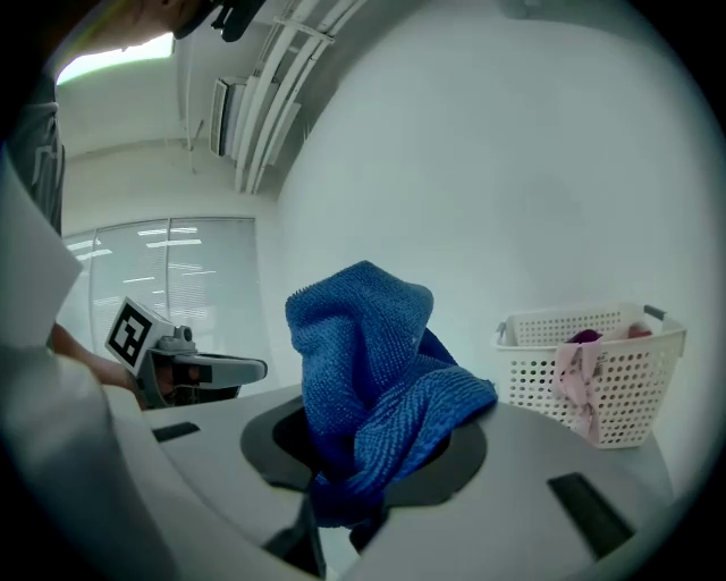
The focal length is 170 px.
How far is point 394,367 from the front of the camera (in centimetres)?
6.5

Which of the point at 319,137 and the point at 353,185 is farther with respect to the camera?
the point at 319,137

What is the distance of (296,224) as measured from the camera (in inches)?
56.41

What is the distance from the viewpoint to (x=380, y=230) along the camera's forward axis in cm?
70.8

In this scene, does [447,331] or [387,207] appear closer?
[447,331]

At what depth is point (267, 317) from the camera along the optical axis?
6.004 ft

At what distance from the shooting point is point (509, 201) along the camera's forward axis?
34.6 cm

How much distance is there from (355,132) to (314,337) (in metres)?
1.111

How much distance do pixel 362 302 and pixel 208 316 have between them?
7.246 ft

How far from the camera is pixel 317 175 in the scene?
1095mm

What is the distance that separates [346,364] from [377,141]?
92.6 cm

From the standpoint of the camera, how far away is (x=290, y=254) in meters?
1.610

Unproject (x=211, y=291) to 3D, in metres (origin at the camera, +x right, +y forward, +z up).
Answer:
(-1.686, 1.509, -0.017)

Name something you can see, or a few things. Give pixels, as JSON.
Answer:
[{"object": "cloth", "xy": [366, 364]}]

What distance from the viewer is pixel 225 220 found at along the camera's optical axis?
164.0cm

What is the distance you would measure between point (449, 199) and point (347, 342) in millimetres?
577

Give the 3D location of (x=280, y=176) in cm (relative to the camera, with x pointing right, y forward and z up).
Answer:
(-121.4, 205.1, 162.0)

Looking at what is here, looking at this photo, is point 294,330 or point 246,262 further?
point 246,262
